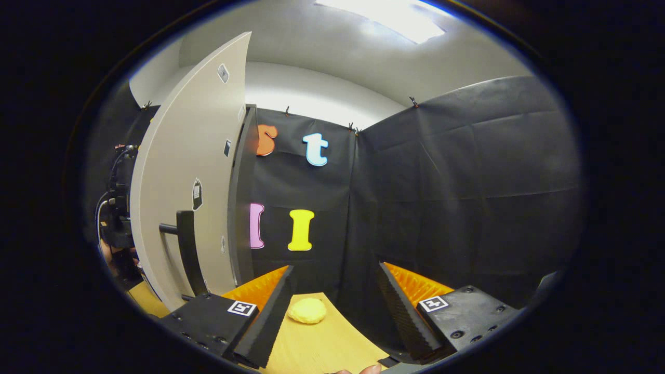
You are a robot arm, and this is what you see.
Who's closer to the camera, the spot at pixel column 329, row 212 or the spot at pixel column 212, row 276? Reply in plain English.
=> the spot at pixel column 212, row 276
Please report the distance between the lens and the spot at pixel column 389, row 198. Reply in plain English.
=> 32 inches from the camera.
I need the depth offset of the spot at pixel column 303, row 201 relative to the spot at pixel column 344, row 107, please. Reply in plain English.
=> I'd say -10 inches.
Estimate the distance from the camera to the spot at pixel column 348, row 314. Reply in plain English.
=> Its depth is about 36 inches.
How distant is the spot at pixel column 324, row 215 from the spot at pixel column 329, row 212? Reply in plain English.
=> My estimate is 2 inches.
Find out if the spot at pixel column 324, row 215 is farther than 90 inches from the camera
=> No
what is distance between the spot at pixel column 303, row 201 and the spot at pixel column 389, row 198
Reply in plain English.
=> They're about 20 inches apart.
